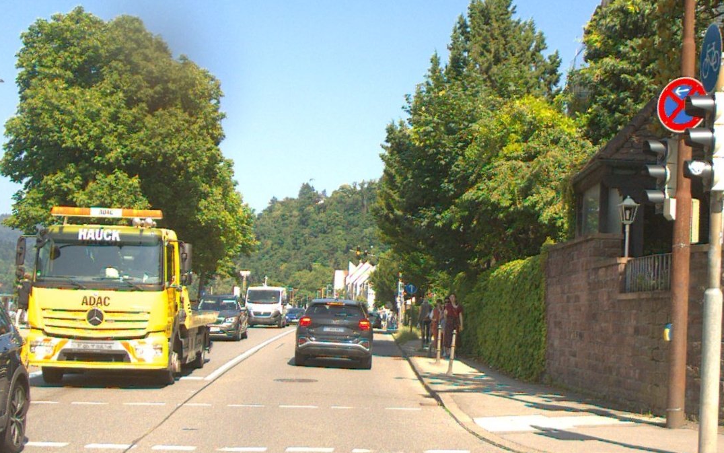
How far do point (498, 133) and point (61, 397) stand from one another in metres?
14.3

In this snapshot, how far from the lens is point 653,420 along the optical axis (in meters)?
12.9

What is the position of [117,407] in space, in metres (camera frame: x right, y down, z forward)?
(-3.35, 2.36, 14.77)

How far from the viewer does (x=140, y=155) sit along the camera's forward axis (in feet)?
201

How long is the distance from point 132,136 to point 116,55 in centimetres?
578

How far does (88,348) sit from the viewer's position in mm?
17767

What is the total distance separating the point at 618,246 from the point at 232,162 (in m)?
53.3

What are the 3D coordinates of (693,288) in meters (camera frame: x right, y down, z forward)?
(3.92, 0.70, 12.85)

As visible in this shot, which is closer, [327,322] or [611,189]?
[611,189]

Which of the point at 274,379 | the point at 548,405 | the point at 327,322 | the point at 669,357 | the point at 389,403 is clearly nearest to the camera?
the point at 669,357

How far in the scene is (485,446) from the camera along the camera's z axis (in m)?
11.1

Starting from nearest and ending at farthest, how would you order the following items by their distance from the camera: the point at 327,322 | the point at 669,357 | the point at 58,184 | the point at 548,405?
the point at 669,357
the point at 548,405
the point at 327,322
the point at 58,184

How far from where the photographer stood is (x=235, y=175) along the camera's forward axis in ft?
229

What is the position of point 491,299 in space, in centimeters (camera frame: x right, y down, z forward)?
(321, 173, 2693)

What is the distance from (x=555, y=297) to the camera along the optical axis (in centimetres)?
2002

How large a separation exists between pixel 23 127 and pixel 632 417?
53014 mm

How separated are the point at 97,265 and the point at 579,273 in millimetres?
8329

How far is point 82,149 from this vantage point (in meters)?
59.7

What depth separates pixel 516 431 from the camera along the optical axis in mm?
12129

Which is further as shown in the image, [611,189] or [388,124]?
[388,124]

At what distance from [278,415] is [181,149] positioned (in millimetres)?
48716

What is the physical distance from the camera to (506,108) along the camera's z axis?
92.6 ft

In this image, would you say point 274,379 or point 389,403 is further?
point 274,379
